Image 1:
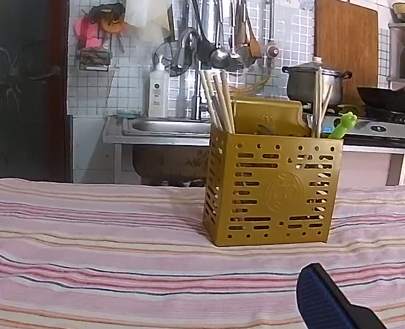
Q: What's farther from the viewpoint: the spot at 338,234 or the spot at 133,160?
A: the spot at 133,160
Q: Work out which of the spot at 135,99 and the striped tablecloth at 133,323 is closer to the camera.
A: the striped tablecloth at 133,323
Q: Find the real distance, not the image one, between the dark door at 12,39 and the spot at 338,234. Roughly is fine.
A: about 163 cm
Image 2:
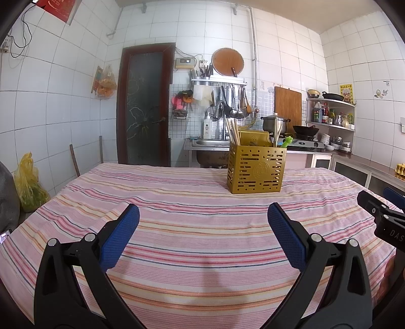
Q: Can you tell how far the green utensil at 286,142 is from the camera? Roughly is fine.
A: about 39 cm
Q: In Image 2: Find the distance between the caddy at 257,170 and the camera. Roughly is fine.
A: about 40 cm
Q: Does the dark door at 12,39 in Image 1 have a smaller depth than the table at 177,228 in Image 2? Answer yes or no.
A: no
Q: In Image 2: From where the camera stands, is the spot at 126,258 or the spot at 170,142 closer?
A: the spot at 126,258
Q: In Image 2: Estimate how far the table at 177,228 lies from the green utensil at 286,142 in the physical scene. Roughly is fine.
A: about 35 cm
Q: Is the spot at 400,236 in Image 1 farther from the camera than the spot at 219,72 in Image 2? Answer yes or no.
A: no
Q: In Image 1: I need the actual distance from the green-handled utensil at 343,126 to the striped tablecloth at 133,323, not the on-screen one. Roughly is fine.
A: about 32 cm
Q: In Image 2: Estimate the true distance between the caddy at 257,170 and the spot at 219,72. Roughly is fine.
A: about 151 cm
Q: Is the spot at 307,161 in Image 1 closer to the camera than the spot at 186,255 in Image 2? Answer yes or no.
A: no
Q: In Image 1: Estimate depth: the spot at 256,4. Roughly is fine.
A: about 168 cm
